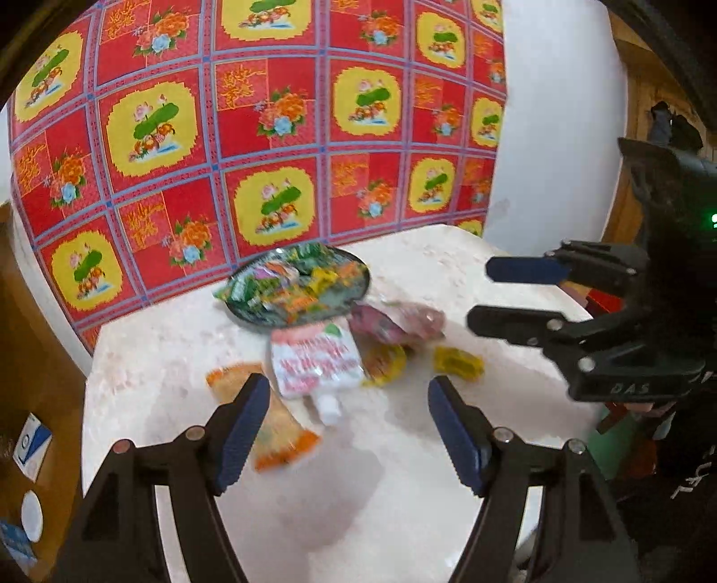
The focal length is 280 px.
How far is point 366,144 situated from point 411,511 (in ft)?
1.421

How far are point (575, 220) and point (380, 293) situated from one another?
1.398 m

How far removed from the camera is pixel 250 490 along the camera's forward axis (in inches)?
5.93

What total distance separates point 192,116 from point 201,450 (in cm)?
33.4

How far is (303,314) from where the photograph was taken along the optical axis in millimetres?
270

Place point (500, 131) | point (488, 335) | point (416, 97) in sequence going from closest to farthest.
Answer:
point (488, 335) → point (416, 97) → point (500, 131)

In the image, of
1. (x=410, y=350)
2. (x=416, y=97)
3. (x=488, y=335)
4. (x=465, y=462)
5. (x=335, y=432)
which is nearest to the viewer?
(x=465, y=462)

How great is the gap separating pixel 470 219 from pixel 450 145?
8.14 inches

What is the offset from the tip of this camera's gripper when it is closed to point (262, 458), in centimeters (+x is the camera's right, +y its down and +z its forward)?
(-5.6, 6.7, 2.6)

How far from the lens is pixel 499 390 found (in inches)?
8.41

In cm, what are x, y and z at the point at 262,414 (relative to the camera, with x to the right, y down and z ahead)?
(-3.4, 4.4, 10.1)

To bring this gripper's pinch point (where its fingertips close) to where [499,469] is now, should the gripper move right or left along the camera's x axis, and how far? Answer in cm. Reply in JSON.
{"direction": "right", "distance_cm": 4.2}

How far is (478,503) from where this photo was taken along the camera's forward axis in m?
0.139

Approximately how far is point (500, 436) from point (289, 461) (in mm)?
148

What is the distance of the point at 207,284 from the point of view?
361 millimetres

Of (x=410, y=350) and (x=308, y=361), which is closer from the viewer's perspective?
(x=308, y=361)

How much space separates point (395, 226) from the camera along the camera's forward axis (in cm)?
47.6

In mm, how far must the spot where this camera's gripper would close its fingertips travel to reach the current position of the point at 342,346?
90

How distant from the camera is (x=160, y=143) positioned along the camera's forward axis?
0.728ft

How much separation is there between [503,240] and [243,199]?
2.323 feet

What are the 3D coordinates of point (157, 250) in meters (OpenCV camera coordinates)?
(-0.250, -0.072, 0.294)

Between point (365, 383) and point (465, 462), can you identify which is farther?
point (365, 383)

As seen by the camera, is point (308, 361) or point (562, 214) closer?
point (308, 361)

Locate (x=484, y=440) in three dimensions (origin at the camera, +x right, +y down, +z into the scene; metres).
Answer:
(0.042, 0.041, 0.069)

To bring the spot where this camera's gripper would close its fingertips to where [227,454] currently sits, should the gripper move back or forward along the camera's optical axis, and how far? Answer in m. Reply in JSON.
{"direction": "back", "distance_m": 0.062}

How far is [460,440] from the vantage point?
7.6cm

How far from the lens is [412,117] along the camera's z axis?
1.170 feet
